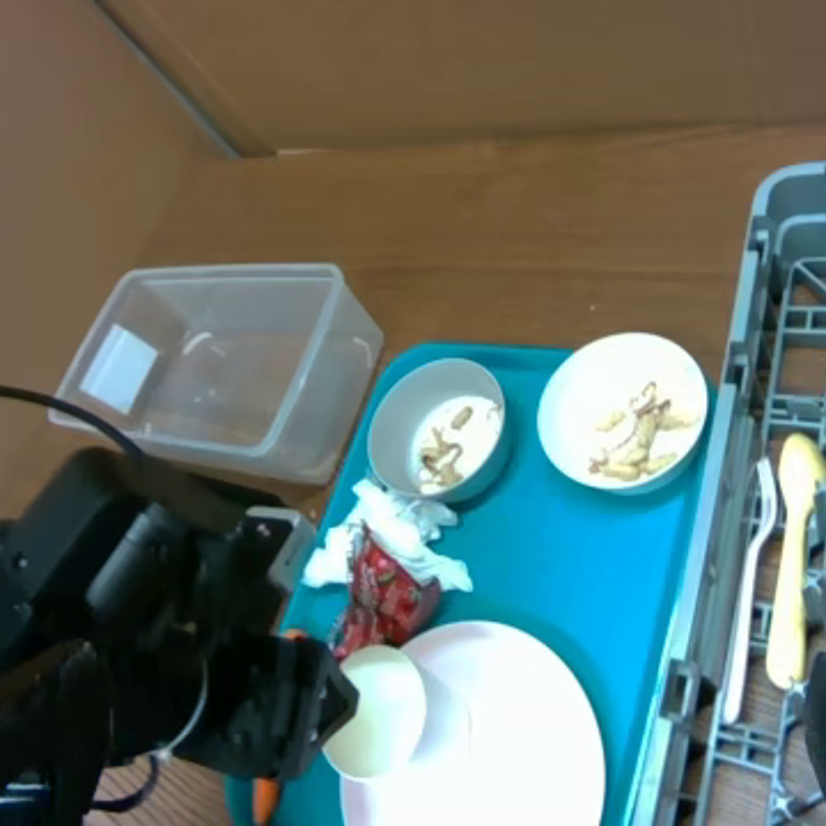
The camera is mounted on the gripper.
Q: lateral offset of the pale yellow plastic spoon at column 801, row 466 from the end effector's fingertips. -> right 8.2 inches
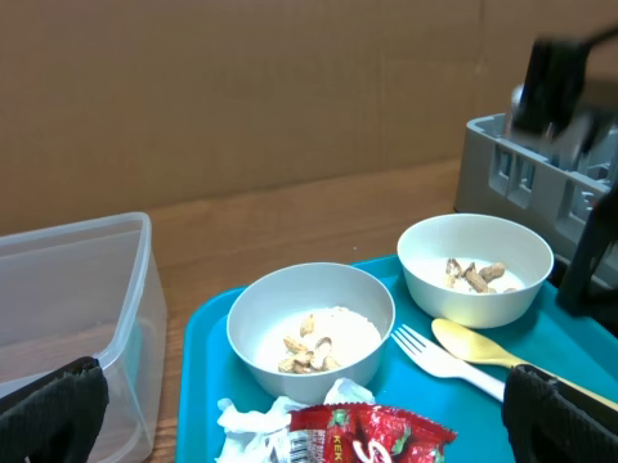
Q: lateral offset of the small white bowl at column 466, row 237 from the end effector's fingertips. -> right 6.0 inches
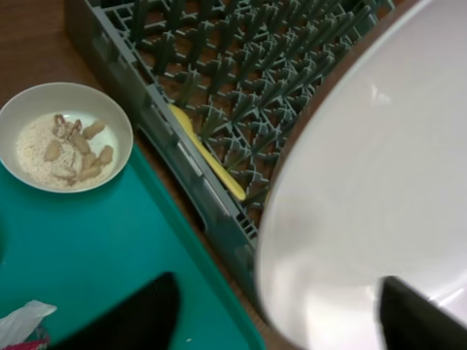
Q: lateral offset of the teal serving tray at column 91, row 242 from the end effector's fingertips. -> left 8.1 inches
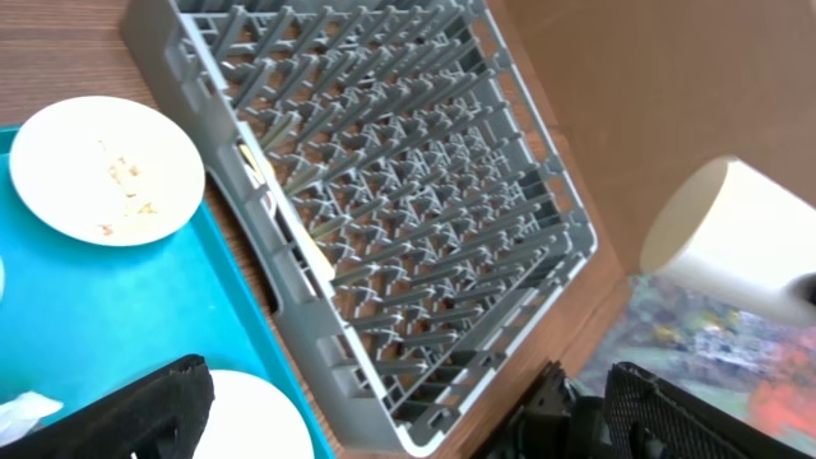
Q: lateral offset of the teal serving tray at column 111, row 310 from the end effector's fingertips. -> left 9.2 inches
